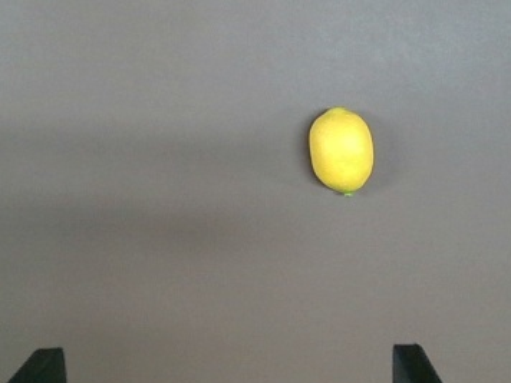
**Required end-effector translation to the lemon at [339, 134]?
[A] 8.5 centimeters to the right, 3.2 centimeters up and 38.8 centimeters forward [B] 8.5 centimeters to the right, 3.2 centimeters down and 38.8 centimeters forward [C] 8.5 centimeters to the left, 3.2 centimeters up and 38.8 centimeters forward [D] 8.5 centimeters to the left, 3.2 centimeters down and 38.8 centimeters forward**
A

